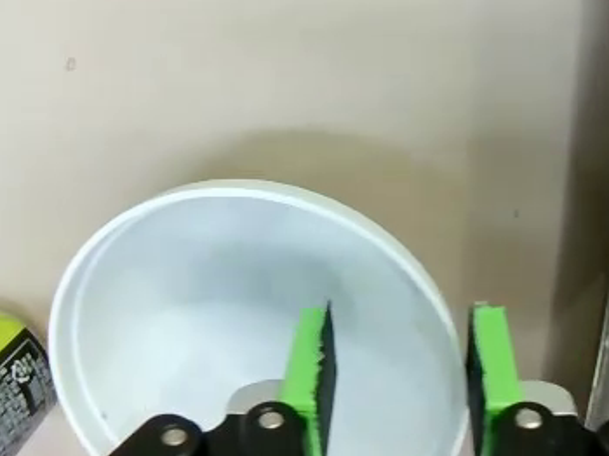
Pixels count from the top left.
The vector from the surface at <124, 274> to the surface at <470, 47> has a length of 118mm.
The estimated depth of the surface at <213, 119> from the camera is 188mm.
The direct distance between the surface at <510, 114> and the surface at <213, 119> works out to 89mm.
The camera sees the surface at <503, 25> at a depth of 166mm.
